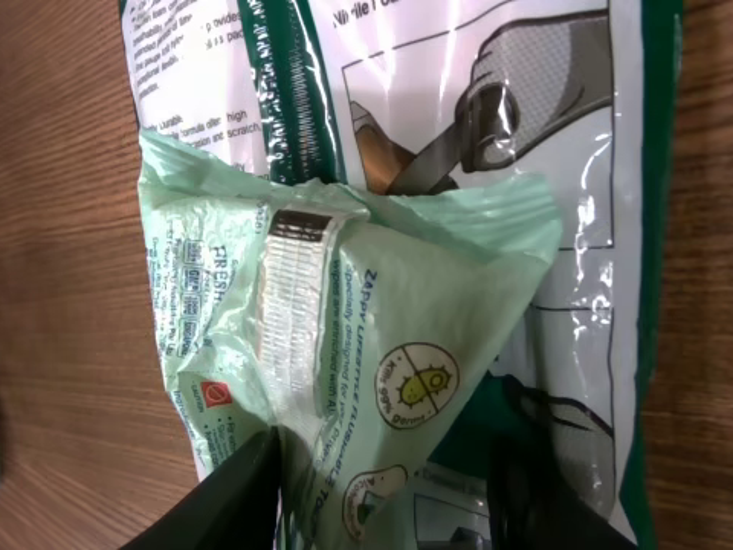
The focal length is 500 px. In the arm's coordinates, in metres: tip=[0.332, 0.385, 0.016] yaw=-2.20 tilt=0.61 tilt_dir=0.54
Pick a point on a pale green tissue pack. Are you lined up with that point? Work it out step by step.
Pale green tissue pack: at (344, 295)
Going straight down, the gripper lands at: (383, 455)
Error right in the image ≈ 0.005 m, ignoring height (the point only appears left of the landing spot because of the viewpoint)
Error up in the image ≈ 0.036 m
Image right, in the arm's axes = (cos(yaw), sin(yaw)) = (cos(-2.20), sin(-2.20)) = (-0.589, -0.808)
Image up, in the arm's axes = (-sin(yaw), cos(yaw)) = (0.808, -0.589)
Move = error right × image right + error up × image up = 0.005 × (-0.589, -0.808) + 0.036 × (0.808, -0.589) = (0.026, -0.025) m
Goal = tip + move = (0.332, 0.385) + (0.026, -0.025) = (0.358, 0.360) m
Distance to move = √(0.026² + (-0.025)²) = 0.036 m
Lined up (within 0.02 m)? 0.036 ≥ 0.02, so no
